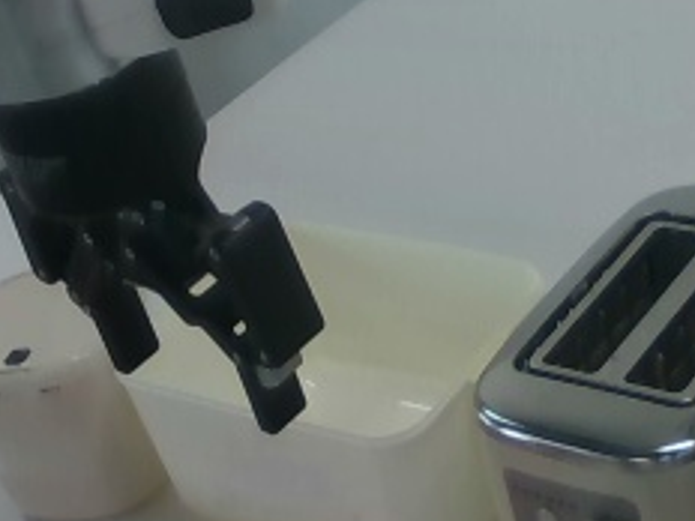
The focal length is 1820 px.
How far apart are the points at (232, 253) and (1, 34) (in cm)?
11.2
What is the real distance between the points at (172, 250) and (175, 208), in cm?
1.9
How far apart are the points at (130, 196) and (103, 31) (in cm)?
6.9
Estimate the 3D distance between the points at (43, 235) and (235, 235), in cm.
12.8
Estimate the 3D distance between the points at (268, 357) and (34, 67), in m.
0.139
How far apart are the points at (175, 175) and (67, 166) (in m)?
0.040
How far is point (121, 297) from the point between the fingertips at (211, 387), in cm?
5.5
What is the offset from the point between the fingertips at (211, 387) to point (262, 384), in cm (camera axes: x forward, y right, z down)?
-5.0, 2.5, -0.4
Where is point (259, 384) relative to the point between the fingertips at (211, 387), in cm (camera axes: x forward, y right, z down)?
-5.1, 2.4, -0.4
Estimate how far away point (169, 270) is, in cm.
68.9
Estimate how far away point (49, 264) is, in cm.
75.9
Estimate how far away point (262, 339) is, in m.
0.674
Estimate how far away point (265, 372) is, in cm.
70.1
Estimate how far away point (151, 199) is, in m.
0.663
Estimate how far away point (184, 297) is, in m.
0.687
